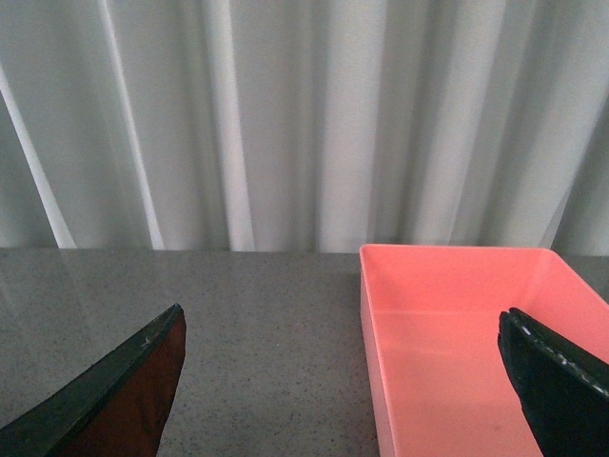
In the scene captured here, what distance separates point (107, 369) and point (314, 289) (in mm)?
500

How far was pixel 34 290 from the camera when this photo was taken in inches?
22.07

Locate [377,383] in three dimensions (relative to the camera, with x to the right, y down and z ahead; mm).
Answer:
(63, 132, 331)

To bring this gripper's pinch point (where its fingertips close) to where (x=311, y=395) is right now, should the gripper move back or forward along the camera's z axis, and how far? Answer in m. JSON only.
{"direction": "forward", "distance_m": 0.304}

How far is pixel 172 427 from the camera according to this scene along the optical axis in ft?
1.225

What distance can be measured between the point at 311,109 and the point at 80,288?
17.29 inches

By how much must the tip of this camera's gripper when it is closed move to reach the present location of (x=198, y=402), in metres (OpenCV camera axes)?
(-0.120, 0.156, 0.298)

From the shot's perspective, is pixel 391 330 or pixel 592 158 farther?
pixel 592 158

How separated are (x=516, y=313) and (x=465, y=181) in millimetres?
533

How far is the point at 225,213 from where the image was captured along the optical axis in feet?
2.116

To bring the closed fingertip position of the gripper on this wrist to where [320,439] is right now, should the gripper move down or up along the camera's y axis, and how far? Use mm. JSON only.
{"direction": "down", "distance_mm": 176}

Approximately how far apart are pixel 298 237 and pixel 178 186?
221 mm

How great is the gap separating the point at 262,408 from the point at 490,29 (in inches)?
20.78

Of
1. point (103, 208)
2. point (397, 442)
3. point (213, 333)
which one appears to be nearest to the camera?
point (397, 442)

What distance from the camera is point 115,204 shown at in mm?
656

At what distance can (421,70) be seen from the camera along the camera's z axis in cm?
53.7

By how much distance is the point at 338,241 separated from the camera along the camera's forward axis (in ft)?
2.157

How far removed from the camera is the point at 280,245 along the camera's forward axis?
670 millimetres

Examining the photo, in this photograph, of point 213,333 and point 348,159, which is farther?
point 348,159

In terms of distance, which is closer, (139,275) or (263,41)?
(263,41)

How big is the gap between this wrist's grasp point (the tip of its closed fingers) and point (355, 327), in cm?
41.2

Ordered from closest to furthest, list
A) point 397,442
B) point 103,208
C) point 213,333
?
point 397,442, point 213,333, point 103,208

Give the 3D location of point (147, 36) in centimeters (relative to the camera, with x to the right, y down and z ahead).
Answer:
(-21.0, -26.1, 49.9)

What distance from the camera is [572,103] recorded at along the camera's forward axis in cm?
50.9

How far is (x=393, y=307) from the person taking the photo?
0.518 m

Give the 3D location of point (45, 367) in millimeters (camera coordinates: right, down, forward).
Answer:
(-303, 157, 437)

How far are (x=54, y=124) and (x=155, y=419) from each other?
62.1 centimetres
